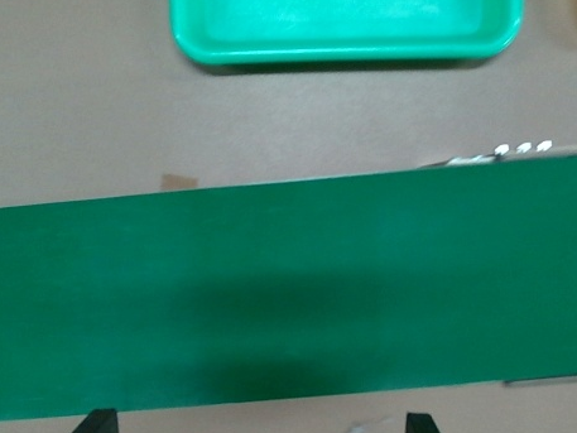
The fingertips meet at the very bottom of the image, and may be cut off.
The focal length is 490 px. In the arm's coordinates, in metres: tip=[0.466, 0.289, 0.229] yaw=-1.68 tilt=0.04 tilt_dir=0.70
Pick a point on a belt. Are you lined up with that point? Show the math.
Belt: pixel (245, 297)
Spot straight below the gripper: (286, 315)
Error right in the image ~ -0.028 m
Error up in the image ~ 0.013 m
Image right, in the arm's axes = (cos(yaw), sin(yaw)) = (cos(-1.68), sin(-1.68)) = (-0.109, -0.994)
Image up, in the arm's axes = (-sin(yaw), cos(yaw)) = (0.994, -0.109)
Move = error right * image right + error up * image up = -0.028 * (-0.109, -0.994) + 0.013 * (0.994, -0.109) = (0.016, 0.026) m
New position = tip + move = (0.466, 0.289) + (0.016, 0.026) = (0.482, 0.315) m
Distance to move = sqrt(0.016**2 + 0.026**2) = 0.031 m
Lined up (within 0.02 m)? 0.031 >= 0.02, so no
